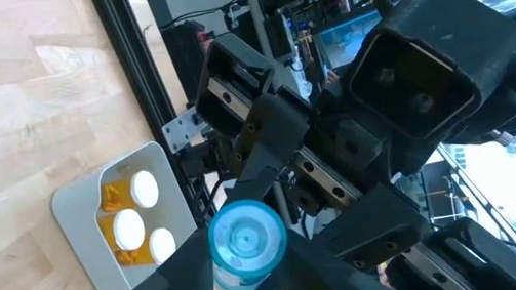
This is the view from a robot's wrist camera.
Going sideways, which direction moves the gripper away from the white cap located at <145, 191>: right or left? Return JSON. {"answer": "right"}
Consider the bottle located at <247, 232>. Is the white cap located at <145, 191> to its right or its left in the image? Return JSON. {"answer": "left"}
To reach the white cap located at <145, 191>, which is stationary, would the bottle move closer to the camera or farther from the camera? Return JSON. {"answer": "farther"}
